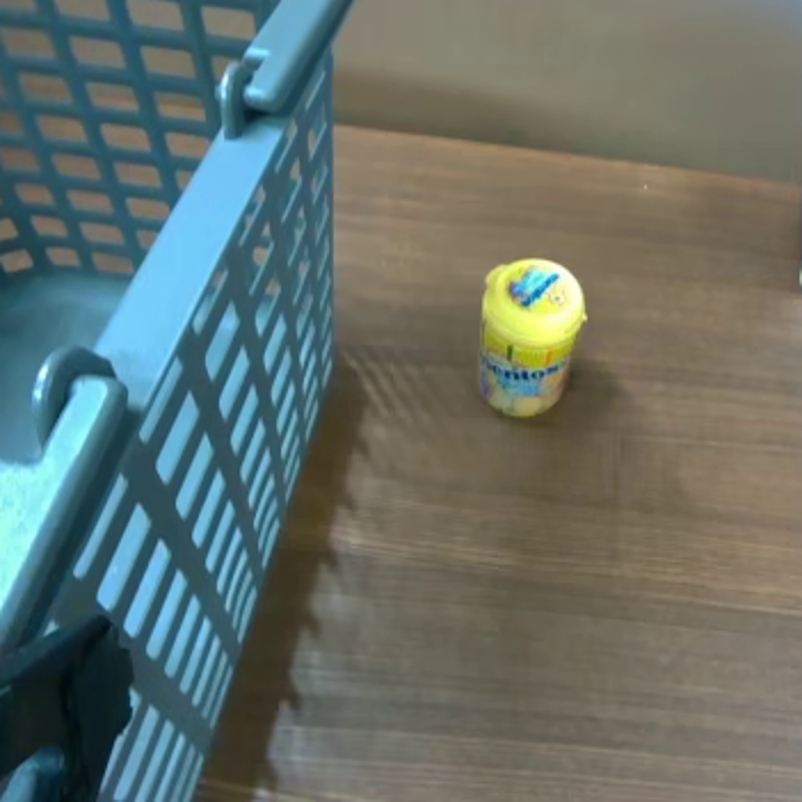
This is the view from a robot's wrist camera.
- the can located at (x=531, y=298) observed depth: 0.406 m
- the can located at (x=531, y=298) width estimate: 0.053 m
